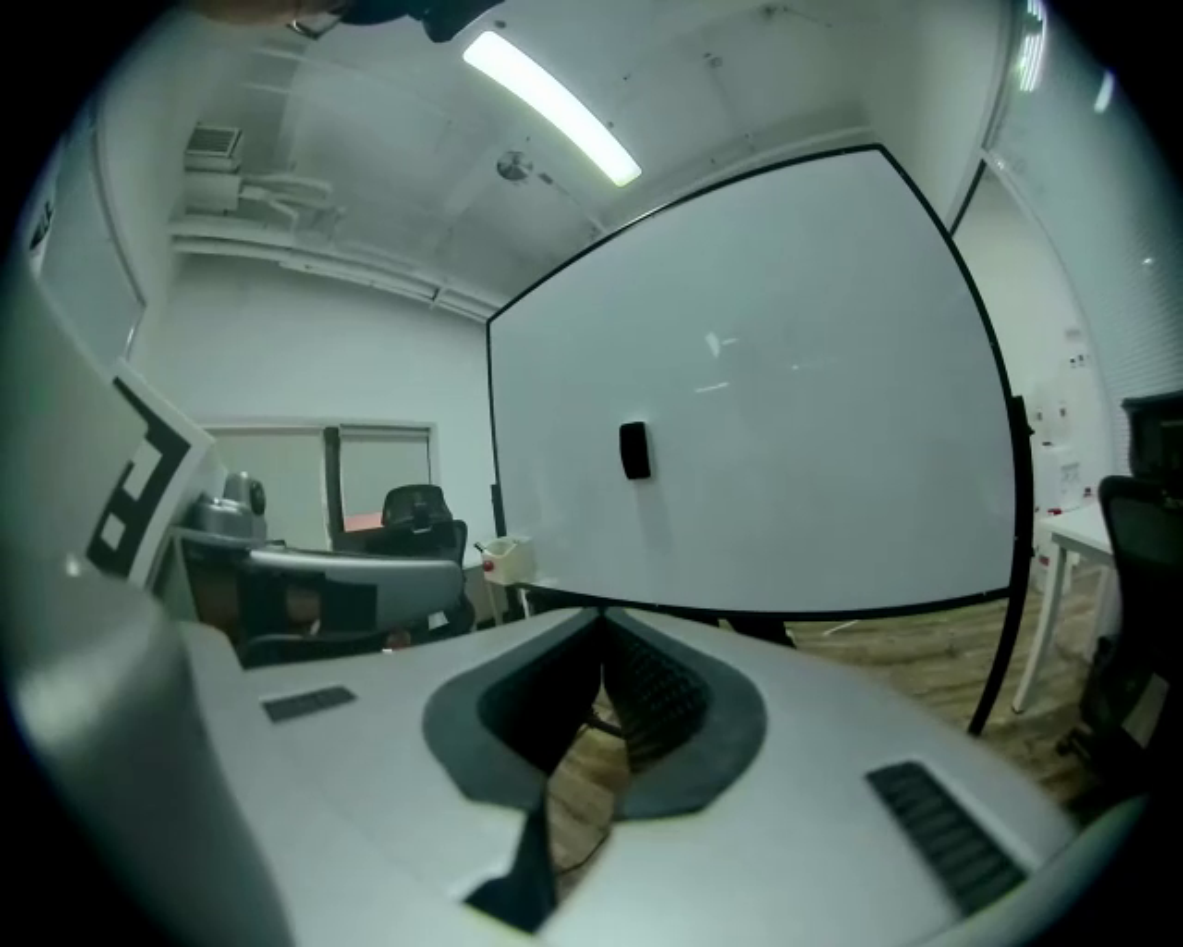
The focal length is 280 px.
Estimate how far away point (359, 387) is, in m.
1.774
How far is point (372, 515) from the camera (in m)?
1.807
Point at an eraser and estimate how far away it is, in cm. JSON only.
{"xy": [636, 452], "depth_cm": 52.7}
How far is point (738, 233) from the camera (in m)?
0.413
